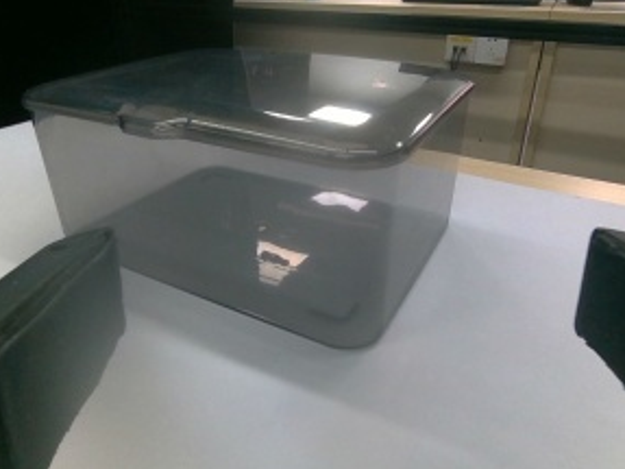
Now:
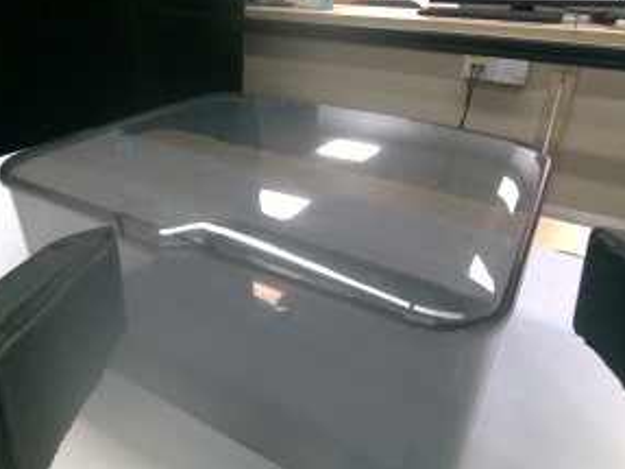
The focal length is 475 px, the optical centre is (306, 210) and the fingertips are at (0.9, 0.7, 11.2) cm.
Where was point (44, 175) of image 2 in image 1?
[57, 95]
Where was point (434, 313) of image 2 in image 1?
[356, 151]
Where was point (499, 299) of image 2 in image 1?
[406, 140]
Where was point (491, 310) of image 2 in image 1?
[398, 146]
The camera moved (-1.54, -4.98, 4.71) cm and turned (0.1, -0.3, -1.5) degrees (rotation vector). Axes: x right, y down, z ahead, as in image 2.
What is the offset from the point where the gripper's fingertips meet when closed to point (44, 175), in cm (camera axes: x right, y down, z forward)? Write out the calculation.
Match in image 1: (57, 95)
Lens distortion: small
Corrected for the turn = (57, 95) rotated by (-0.1, 0.3, 1.5) degrees = (63, 90)
Disparity in y = 90 - 175 = -85 px
Pixels from centre = 90 - 210 = -120 px
Depth = (focal length * move down - pixels from centre * move ahead) / disparity = (475 * (-4.98) - (-120) * 4.71) / (-85) = (-2365.5 - (-565.2)) / (-85) = -1800.3 / (-85) = 21.2 cm
Right of the camera = (x - centre x) * depth / focal length = (44 - 306) * 21.2 / 475 = -11.7 cm
Down from the camera = (y - centre y) * depth / focal length = (175 - 210) * 21.2 / 475 = -1.6 cm
Offset = (right, down, depth) - fingertips = (-11.7, -1.6, 21.2) - (0.9, 0.7, 11.2) = (-12.6, -2.3, 10.0) cm
Between the fingers? no
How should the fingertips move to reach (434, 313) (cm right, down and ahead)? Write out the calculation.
Match in image 1: (356, 151)
Lens distortion: small
Corrected for the turn = (356, 151) rotated by (-0.1, 0.3, 1.5) degrees = (360, 153)
Disparity in y = 153 - 313 = -160 px
Pixels from centre = 153 - 210 = -57 px
Depth = (focal length * move down - pixels from centre * move ahead) / disparity = (475 * (-4.98) - (-57) * 4.71) / (-160) = (-2365.5 - (-268.47)) / (-160) = -2097.03 / (-160) = 13.1 cm
Right of the camera = (x - centre x) * depth / focal length = (434 - 306) * 13.1 / 475 = 3.5 cm
Down from the camera = (y - centre y) * depth / focal length = (313 - 210) * 13.1 / 475 = 2.8 cm
Offset = (right, down, depth) - fingertips = (3.5, 2.8, 13.1) - (0.9, 0.7, 11.2) = (2.6, 2.1, 1.9) cm
Between the fingers? no
